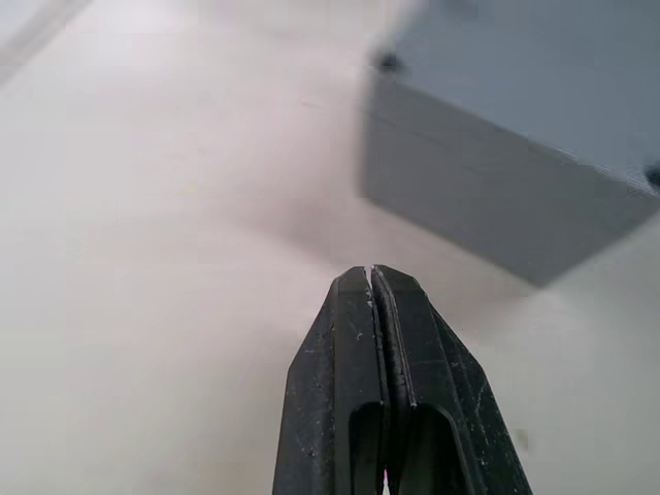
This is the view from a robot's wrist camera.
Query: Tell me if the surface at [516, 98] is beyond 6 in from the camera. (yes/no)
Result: no
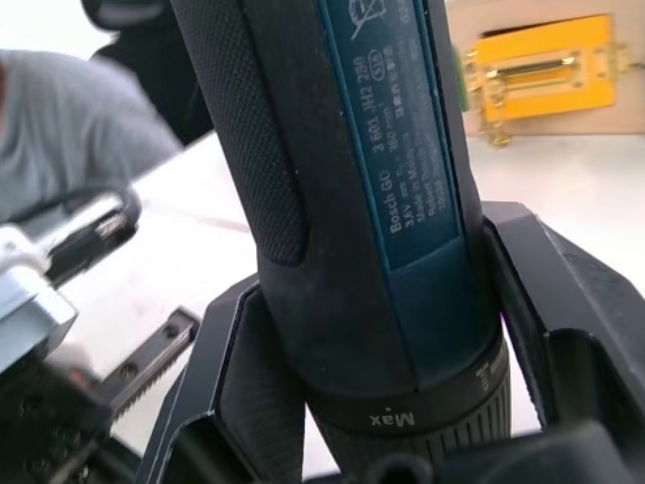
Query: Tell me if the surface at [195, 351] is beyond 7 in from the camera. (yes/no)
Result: no
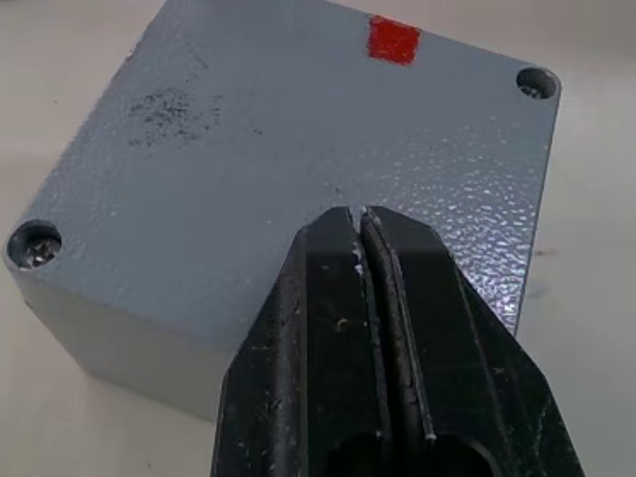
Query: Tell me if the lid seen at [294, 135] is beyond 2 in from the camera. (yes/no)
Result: yes
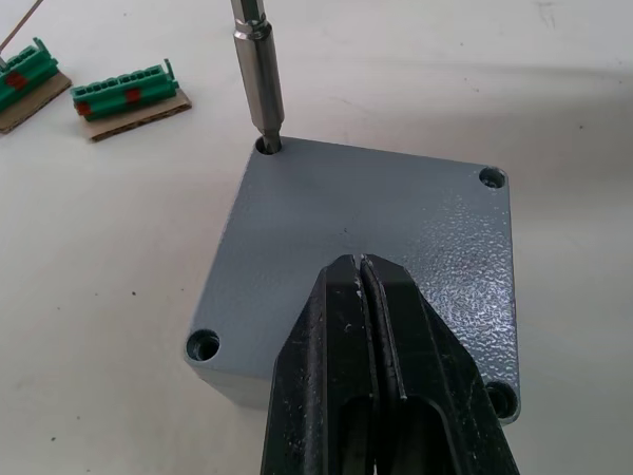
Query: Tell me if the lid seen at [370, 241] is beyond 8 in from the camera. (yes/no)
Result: no
